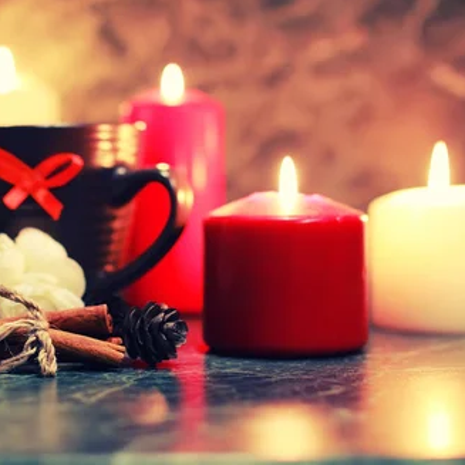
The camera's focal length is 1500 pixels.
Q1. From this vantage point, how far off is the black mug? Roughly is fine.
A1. The black mug lies at roughly 777 millimeters from the camera.

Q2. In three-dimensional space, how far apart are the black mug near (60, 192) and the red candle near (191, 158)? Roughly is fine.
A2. Straight-line distance, the black mug near (60, 192) to the red candle near (191, 158): 110 millimeters.

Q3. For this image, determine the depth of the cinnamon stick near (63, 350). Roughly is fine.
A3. Judging by eye, the cinnamon stick near (63, 350) is 703 millimeters from the camera.

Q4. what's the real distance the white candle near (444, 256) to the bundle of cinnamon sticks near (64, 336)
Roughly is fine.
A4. The segment joining the white candle near (444, 256) and the bundle of cinnamon sticks near (64, 336) has a length of 221 millimeters.

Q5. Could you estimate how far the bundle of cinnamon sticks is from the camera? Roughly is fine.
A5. Relative to the camera, the bundle of cinnamon sticks sits at a depth of 704 millimeters.

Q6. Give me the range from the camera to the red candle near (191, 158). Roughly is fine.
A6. The distance between the lens and the red candle near (191, 158) is 858 millimeters.

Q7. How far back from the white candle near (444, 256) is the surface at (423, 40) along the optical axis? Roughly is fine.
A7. Along the depth axis, the surface at (423, 40) lies beyond the white candle near (444, 256) by 158 millimeters.

